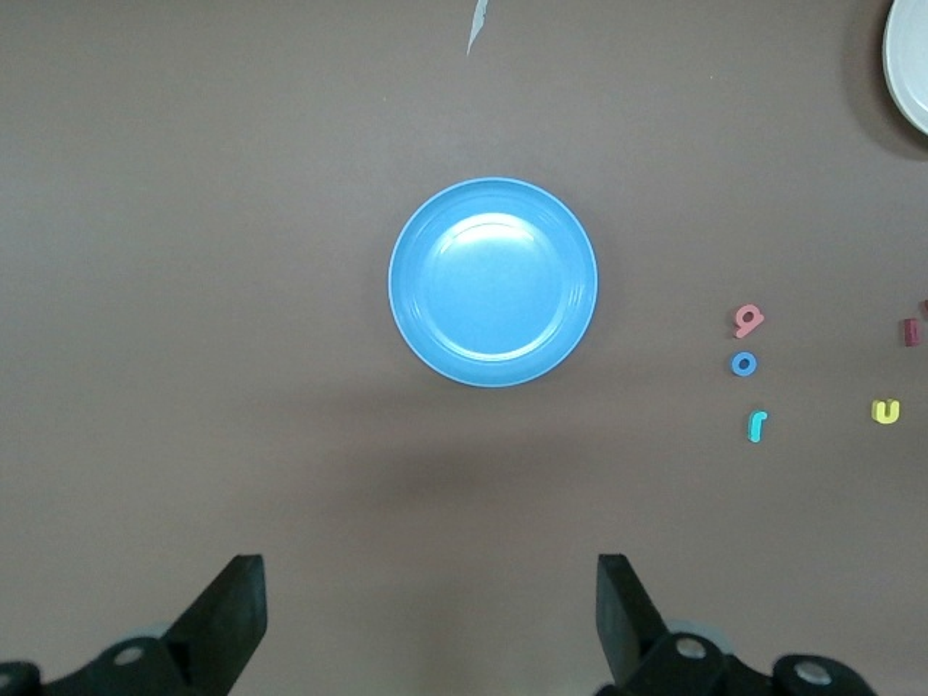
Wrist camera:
Across, is the blue plate bigger than 50 centimetres? True or false? false
How far away from the viewer does the blue plate sit? Maybe 55.1 centimetres.
